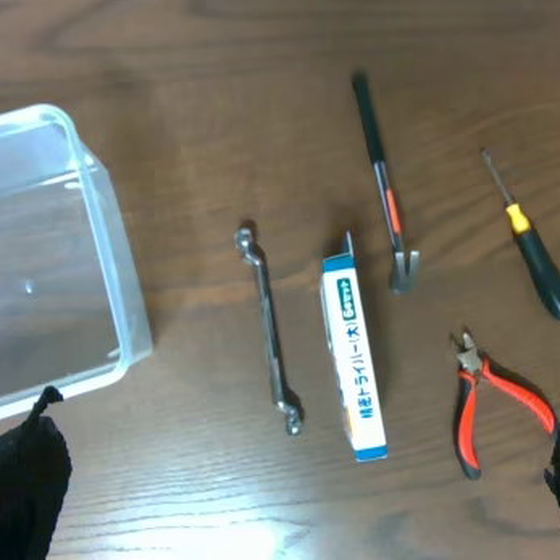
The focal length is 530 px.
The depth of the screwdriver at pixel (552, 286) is 40.4 cm.
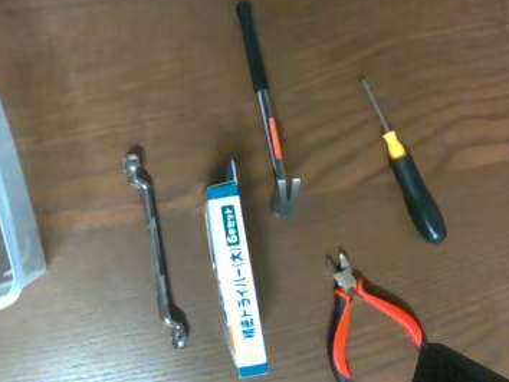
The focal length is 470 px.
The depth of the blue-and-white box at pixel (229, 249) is 31.8 cm.
